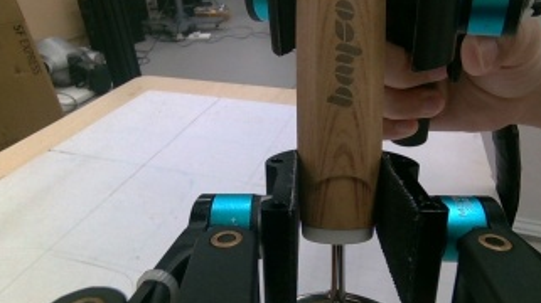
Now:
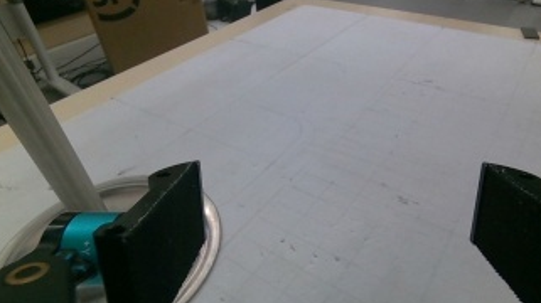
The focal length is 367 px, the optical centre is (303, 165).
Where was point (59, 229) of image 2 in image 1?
on the gripper
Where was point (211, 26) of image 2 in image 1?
[64, 94]
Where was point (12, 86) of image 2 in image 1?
out of view
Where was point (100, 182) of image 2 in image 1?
out of view
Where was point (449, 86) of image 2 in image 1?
hidden
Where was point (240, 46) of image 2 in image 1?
[61, 160]
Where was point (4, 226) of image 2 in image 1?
out of view
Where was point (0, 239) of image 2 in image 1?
out of view
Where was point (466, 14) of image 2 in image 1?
hidden
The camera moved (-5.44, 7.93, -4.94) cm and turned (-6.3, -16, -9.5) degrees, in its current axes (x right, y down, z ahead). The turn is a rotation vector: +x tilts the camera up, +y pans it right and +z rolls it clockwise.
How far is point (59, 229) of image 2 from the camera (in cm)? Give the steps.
Same point in image 1: it moves with the camera, so can't triangulate
Depth by eye ~ 7.7 cm
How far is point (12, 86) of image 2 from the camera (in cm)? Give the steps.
Same point in image 1: out of view, so can't triangulate
Depth by eye ~ 16.8 cm
